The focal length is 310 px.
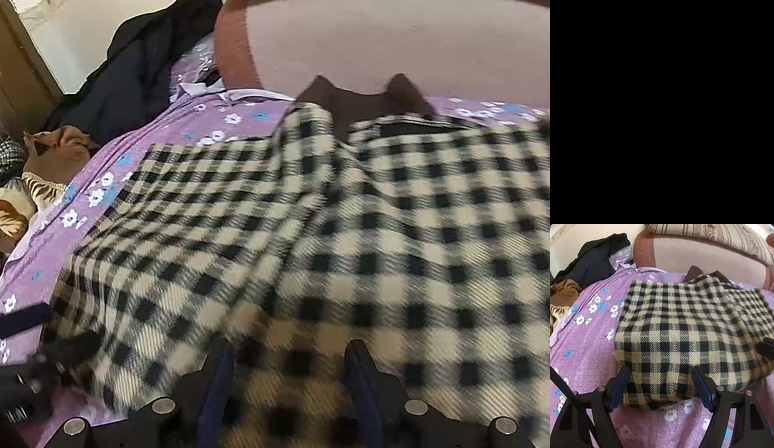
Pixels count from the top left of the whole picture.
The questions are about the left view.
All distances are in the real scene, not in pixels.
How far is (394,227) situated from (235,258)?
9.7 cm

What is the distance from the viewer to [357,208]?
186 mm

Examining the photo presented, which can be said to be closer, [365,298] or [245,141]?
[365,298]

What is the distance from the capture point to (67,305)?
0.217m

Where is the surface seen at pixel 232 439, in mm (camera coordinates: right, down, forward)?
(-20, 94, 113)

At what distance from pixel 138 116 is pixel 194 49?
0.249 m

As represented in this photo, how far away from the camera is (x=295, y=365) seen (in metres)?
0.129

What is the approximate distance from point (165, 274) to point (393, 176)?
16.7 centimetres

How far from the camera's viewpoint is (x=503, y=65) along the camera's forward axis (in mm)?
283

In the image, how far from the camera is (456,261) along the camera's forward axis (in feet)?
0.496

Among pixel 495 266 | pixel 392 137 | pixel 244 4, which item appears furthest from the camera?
pixel 244 4

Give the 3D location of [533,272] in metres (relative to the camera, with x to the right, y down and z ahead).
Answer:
(0.138, 0.021, 0.122)

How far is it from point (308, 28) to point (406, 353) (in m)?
0.424

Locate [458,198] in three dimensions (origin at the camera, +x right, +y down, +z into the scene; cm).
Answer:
(11.9, -2.0, 17.8)

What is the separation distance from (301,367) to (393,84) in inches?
10.60

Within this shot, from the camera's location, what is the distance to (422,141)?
0.221m

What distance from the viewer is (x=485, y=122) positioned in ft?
0.878

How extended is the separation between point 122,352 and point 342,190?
16.9 cm

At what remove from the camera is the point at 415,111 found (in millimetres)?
246

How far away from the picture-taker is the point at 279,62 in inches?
16.86

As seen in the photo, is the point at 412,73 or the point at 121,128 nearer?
the point at 412,73

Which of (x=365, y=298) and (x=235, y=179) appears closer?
(x=365, y=298)

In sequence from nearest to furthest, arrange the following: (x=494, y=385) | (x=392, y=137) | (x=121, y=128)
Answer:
(x=494, y=385), (x=392, y=137), (x=121, y=128)
